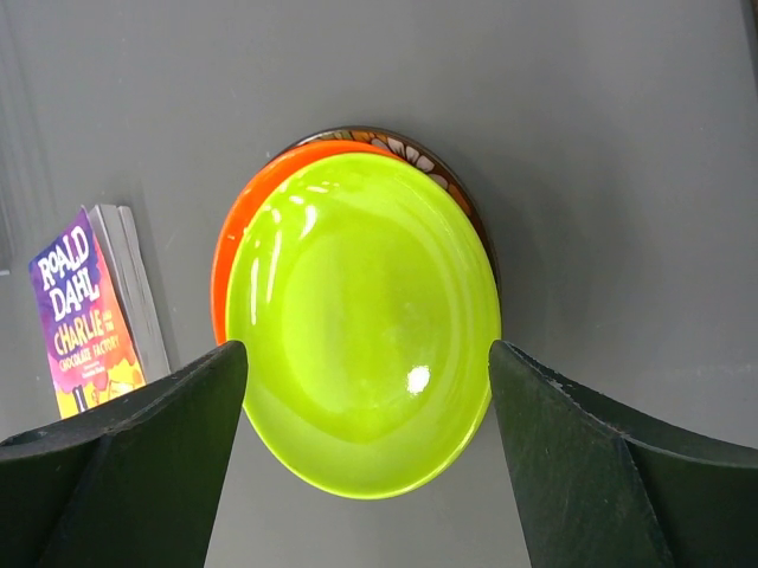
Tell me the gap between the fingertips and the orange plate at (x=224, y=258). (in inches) about 5.2 in
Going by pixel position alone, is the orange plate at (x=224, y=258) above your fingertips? yes
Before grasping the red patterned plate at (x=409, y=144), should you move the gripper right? yes
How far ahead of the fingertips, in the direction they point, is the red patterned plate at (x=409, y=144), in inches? about 3.8 in
